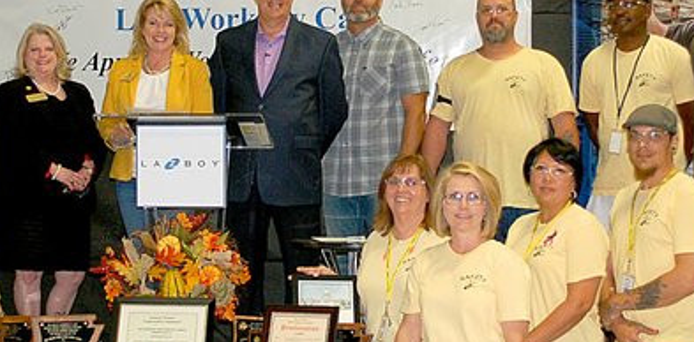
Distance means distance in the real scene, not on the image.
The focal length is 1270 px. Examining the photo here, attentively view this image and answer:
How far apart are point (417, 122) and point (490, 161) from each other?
43 centimetres

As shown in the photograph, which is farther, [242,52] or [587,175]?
[587,175]

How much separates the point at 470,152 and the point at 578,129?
2.34ft

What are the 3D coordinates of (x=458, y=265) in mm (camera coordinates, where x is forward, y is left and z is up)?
(3898, -341, -290)

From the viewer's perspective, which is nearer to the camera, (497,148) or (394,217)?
(394,217)

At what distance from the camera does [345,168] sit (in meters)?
5.74

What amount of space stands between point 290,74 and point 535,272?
1674 millimetres

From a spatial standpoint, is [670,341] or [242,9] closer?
[670,341]

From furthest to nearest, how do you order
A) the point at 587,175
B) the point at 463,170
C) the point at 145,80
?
the point at 587,175, the point at 145,80, the point at 463,170

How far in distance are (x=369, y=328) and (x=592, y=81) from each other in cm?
207

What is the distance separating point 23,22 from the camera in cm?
667

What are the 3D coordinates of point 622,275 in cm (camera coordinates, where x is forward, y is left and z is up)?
(436, -94, -36)

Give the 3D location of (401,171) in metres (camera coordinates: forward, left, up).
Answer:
(4.16, -0.18, 0.00)

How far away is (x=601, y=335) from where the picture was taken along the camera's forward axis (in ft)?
13.9

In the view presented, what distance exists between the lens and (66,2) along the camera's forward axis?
21.8 feet

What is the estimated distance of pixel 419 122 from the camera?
576 centimetres

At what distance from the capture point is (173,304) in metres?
4.15

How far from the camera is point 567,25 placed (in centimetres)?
658

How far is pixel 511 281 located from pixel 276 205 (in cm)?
181

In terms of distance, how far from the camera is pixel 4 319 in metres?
4.10

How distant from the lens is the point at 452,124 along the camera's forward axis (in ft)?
19.3

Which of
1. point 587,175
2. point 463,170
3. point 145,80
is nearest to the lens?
point 463,170

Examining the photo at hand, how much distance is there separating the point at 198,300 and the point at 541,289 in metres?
1.13
